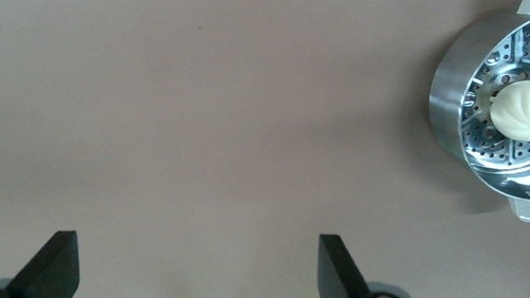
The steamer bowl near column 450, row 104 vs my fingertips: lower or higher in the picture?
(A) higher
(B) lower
A
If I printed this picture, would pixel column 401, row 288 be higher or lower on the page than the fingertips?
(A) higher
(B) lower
B
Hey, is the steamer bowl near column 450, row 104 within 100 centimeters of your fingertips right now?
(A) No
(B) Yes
B
